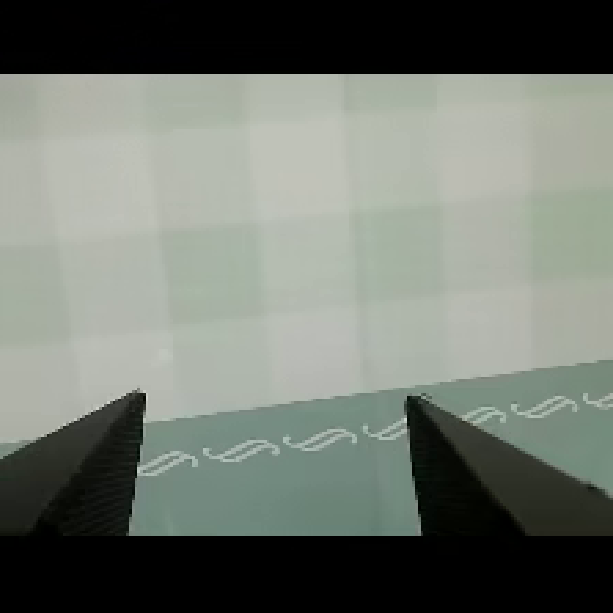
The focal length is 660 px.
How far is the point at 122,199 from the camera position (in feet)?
0.851

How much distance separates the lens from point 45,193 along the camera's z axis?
254 millimetres

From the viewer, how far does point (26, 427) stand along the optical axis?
0.267 metres

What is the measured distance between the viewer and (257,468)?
28.6 centimetres

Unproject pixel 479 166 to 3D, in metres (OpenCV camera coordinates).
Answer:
(0.073, -0.059, 0.283)

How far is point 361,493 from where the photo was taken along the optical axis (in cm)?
29.6

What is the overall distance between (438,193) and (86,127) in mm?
145

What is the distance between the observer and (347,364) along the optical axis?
11.26 inches

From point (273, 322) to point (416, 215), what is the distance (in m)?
0.075

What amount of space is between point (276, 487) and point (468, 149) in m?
0.167

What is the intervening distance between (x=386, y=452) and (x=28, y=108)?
0.204 metres

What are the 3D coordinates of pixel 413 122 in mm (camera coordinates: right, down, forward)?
(44, -76, 276)

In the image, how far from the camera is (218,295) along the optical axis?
27.2 centimetres

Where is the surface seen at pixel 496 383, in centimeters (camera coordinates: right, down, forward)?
(8.5, 3.5, 30.0)

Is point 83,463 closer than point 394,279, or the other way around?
point 83,463

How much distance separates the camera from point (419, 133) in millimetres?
277

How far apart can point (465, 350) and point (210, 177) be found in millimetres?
134

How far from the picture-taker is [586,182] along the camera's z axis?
292 mm

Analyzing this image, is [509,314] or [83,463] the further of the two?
[509,314]

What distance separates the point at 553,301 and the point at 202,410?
0.163m
